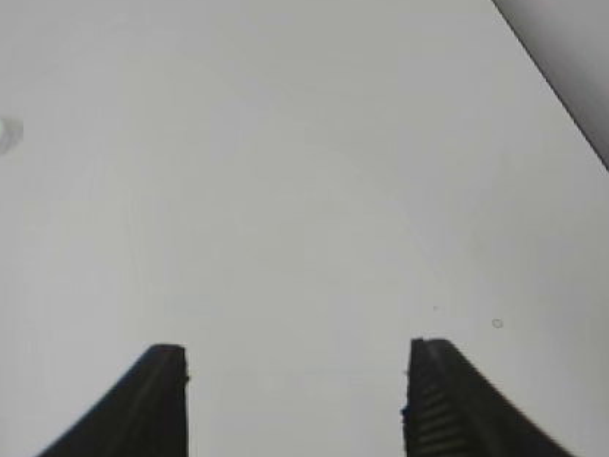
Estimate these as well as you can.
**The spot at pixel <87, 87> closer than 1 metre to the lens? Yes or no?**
Yes

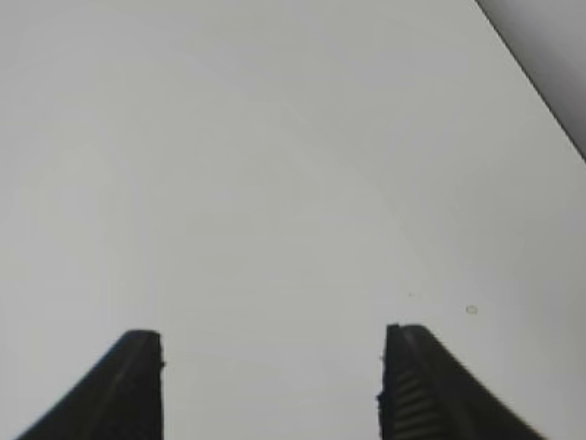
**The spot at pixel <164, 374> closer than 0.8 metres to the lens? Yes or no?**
Yes

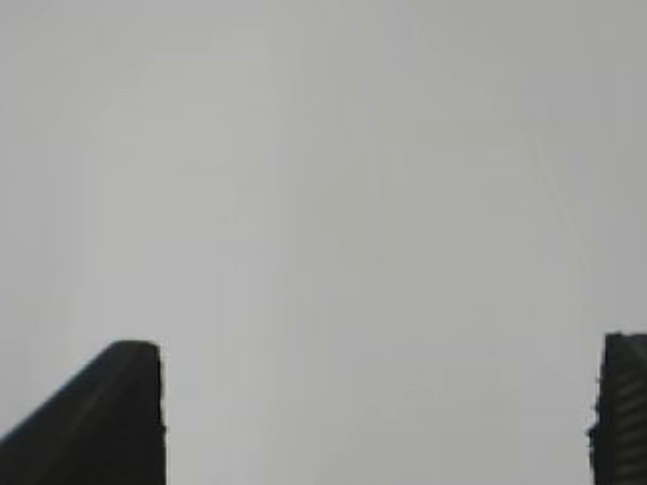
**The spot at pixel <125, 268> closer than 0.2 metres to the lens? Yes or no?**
No

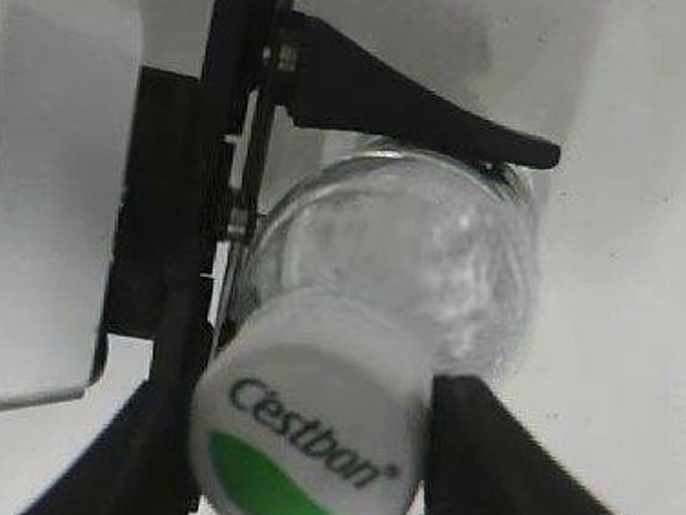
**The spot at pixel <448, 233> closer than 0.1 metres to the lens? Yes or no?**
No

